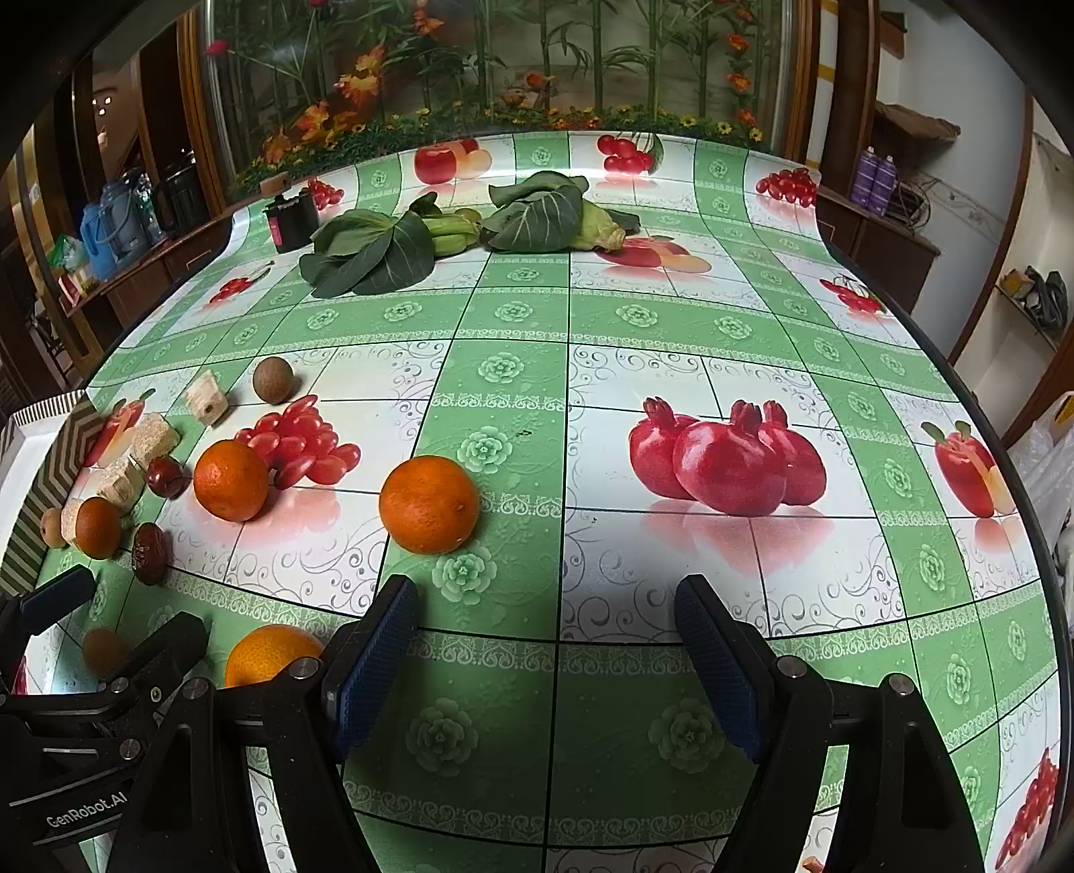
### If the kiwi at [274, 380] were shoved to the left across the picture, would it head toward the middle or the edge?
the edge

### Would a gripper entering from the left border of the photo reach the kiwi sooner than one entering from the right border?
yes

